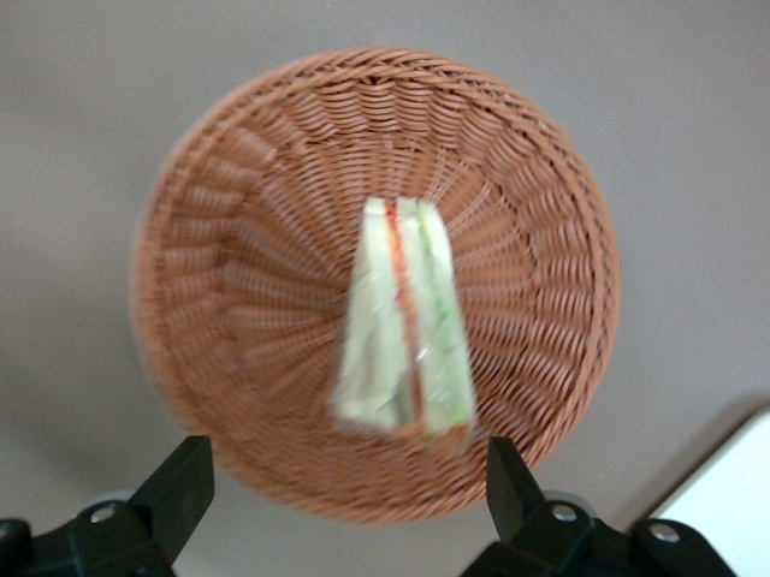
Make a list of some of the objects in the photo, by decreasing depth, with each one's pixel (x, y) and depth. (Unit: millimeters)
- white rectangular object: [727, 499], 351 mm
- brown wicker basket: [246, 244], 318 mm
- wrapped sandwich: [404, 369], 222 mm

